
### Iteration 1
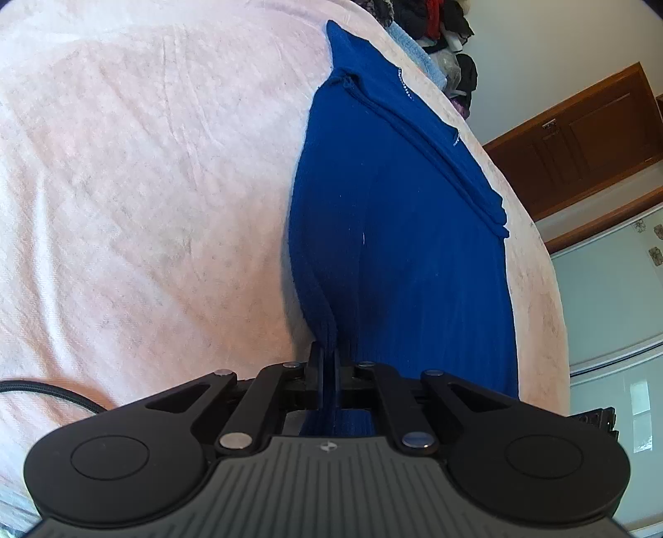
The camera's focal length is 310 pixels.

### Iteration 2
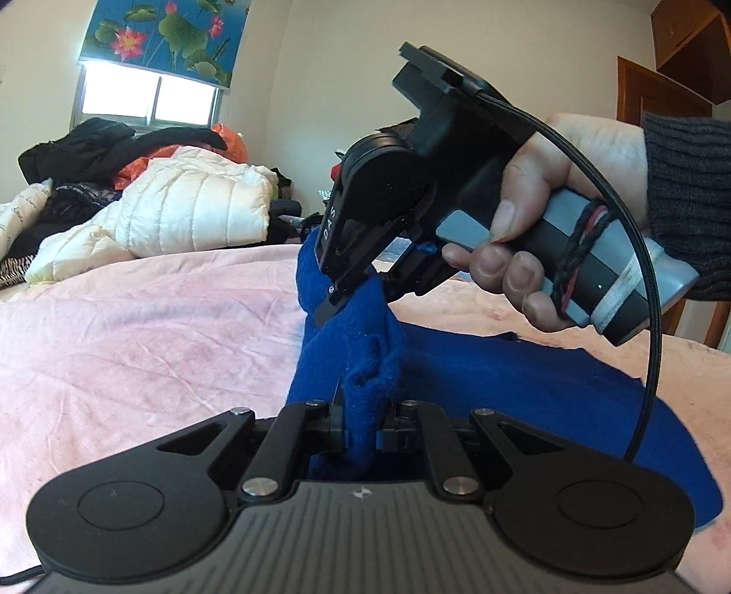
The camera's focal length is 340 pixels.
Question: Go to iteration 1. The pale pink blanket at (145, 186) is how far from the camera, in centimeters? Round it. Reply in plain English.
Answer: It's 14 cm away.

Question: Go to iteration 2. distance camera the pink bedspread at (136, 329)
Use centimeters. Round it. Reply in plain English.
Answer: 26 cm.

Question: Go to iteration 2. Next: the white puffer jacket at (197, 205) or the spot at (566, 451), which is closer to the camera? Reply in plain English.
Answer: The spot at (566, 451) is nearer the lens.

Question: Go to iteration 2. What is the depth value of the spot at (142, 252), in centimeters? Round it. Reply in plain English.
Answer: Roughly 48 cm.

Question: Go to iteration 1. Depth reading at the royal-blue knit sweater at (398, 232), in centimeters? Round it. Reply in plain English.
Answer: Close to 27 cm.

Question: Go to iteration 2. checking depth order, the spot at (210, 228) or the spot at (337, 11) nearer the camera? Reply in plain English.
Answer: It looks like the spot at (210, 228) is nearer.

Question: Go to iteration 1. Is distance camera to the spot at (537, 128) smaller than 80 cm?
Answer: no

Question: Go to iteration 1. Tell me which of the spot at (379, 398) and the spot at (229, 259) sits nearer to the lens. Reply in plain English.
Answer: It looks like the spot at (379, 398) is nearer.

